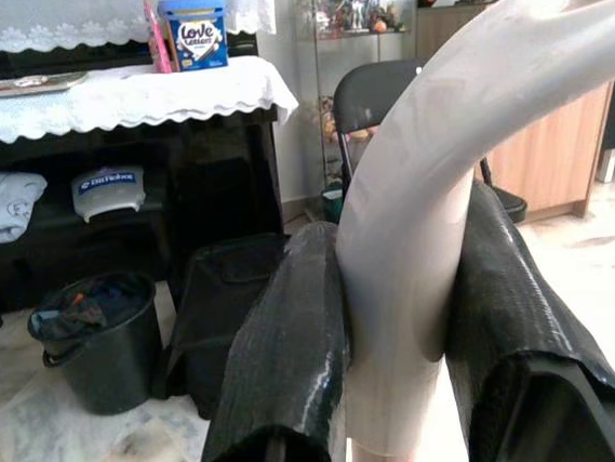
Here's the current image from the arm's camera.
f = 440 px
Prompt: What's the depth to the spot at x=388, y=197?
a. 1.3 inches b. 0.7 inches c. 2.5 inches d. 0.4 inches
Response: c

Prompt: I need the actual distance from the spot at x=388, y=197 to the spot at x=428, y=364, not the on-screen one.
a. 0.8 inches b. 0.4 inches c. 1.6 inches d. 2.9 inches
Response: c

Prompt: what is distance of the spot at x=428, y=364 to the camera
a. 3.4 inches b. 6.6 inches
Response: a

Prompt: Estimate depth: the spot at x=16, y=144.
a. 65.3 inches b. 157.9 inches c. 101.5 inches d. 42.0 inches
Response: d

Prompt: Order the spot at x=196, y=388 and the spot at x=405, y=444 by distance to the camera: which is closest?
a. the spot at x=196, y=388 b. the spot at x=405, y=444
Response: b

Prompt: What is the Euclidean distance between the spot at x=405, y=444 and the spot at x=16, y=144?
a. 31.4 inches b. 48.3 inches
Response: b

